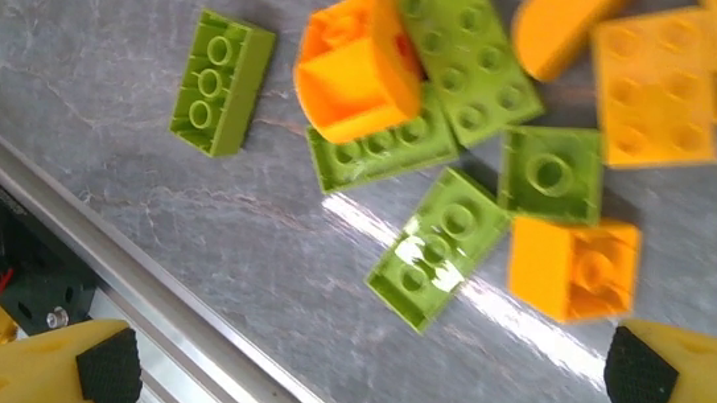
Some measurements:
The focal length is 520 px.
Counting pixel columns from the left edge, does the green brick at [230, 53] sit in a higher-numbered column than the orange brick at [652, 74]?
no
If the orange cube at [573, 272] were exchanged with the green brick at [230, 53], would the orange cube at [573, 272] have to travel rightward in the camera's view?
no
Would pushing the orange cube at [573, 272] toward the gripper mean moving it rightward in the camera's view?
no
